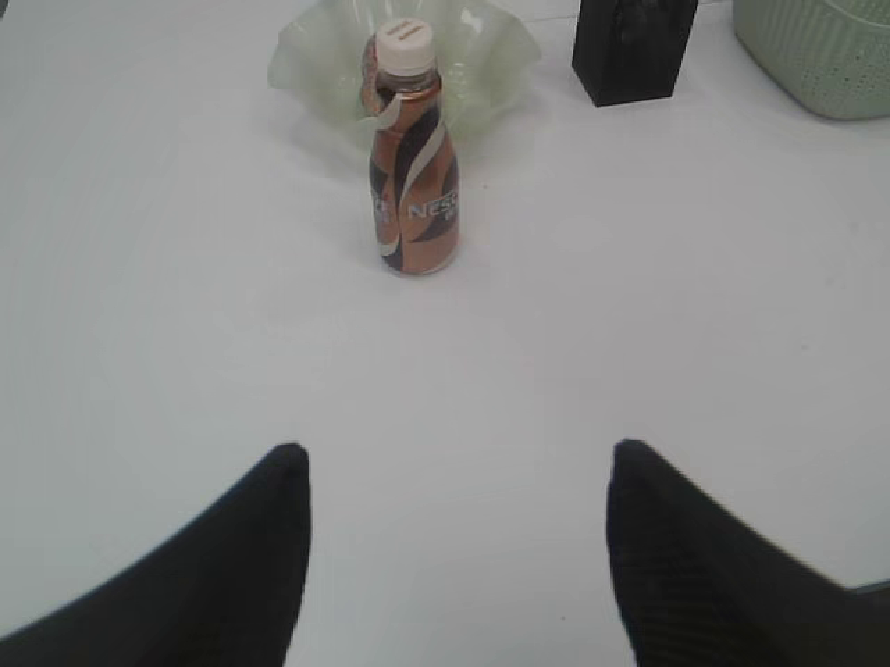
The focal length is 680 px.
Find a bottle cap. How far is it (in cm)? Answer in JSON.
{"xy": [406, 52], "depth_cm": 35.8}
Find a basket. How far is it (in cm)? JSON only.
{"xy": [823, 49], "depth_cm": 54.6}
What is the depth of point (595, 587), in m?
0.348
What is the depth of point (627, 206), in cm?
52.2
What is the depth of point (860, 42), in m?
0.519
